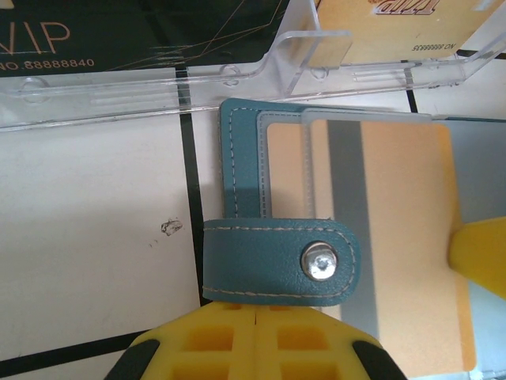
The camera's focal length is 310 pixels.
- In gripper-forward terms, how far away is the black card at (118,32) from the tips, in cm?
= 2.6
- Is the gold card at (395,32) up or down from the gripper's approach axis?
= up
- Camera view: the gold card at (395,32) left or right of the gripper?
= right
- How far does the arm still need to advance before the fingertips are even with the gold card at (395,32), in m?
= 0.065
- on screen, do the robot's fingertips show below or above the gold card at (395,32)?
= below
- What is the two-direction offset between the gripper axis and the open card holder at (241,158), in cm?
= left 0.5 and up 3.7
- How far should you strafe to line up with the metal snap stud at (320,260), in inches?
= right 0.6
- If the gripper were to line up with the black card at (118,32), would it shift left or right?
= left
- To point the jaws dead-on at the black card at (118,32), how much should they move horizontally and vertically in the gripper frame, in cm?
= left 3.8 and up 7.4
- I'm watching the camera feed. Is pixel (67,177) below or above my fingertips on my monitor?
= above
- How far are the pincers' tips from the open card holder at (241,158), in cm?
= 4.6
